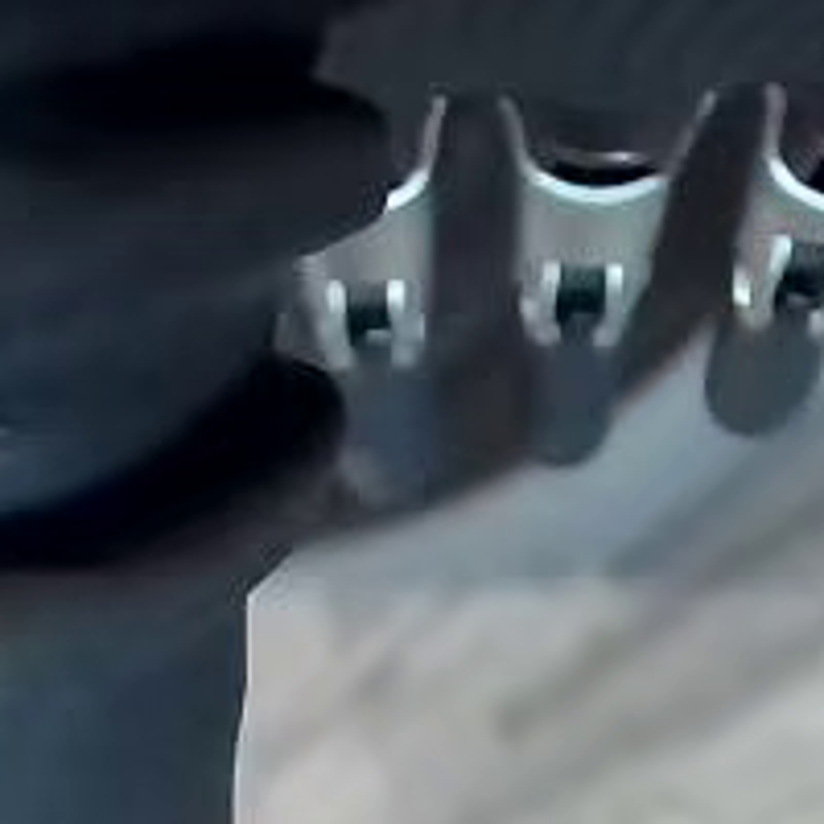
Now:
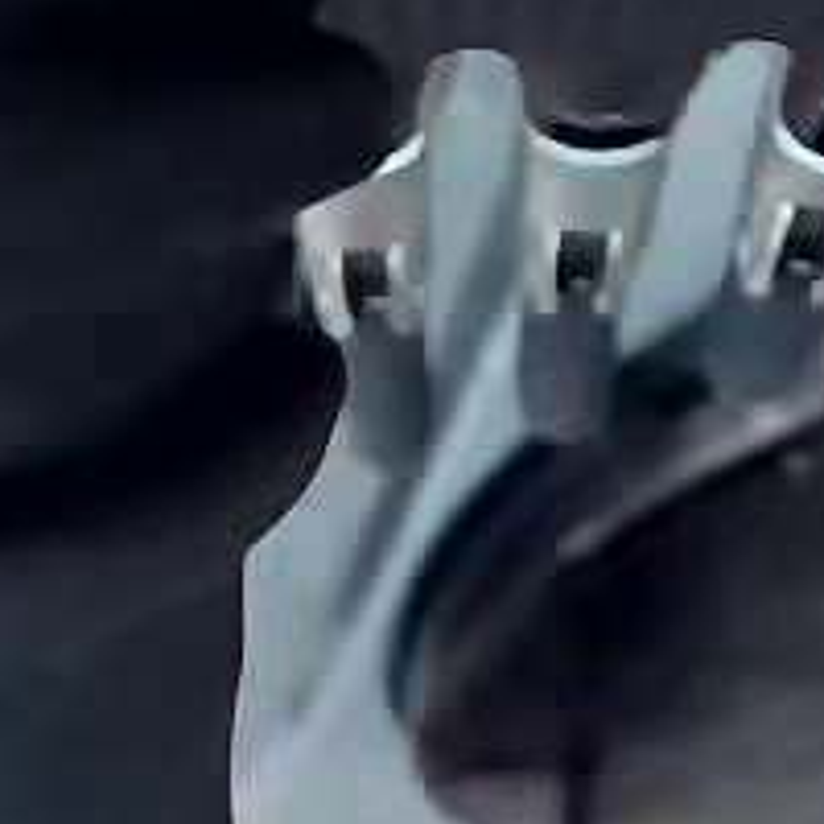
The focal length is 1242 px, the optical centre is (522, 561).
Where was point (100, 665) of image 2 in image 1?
on the gripper
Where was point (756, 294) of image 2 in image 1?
on the gripper
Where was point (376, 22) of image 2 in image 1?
on the gripper
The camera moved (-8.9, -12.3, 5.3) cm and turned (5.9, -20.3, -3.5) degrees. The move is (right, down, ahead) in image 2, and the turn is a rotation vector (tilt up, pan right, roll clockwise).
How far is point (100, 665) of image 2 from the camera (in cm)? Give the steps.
Same point in image 1: it moves with the camera, so can't triangulate
Depth ≈ 6.4 cm
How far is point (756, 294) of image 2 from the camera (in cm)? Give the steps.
Same point in image 1: it moves with the camera, so can't triangulate
Depth ≈ 15.5 cm
